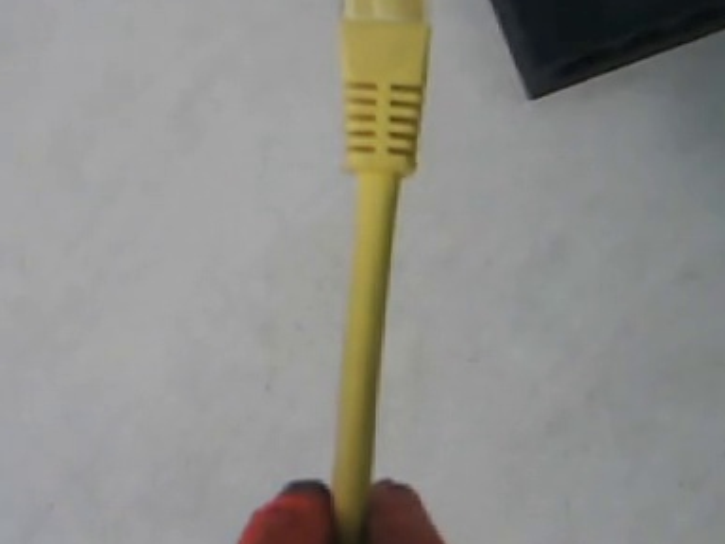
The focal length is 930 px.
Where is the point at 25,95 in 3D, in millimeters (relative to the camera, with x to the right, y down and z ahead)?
(-91, -48, 253)

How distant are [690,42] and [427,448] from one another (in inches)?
4.70

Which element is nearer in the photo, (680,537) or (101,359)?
(680,537)

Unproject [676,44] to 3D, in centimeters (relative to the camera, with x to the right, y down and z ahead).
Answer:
(7.6, -5.5, 23.0)

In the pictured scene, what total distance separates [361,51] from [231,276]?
0.452 ft

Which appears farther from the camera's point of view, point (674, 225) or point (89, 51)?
point (89, 51)

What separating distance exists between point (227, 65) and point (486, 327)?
0.10 metres

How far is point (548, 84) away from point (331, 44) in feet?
0.19

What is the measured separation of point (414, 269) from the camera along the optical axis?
0.766 ft

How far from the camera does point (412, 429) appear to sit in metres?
0.23

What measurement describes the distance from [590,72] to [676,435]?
0.09 m

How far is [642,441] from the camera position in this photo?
22.2cm

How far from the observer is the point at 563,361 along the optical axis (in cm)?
22.6

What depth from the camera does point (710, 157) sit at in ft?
0.76

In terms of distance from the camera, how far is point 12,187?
0.25 meters

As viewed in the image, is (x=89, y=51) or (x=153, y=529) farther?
(x=89, y=51)

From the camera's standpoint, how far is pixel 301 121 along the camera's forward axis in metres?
0.24

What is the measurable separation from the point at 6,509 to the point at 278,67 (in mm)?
134

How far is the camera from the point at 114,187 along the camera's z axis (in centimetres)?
24.6

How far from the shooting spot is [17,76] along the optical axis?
255 mm

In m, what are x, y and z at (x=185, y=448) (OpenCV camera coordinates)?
(-0.045, 0.045, 0.233)
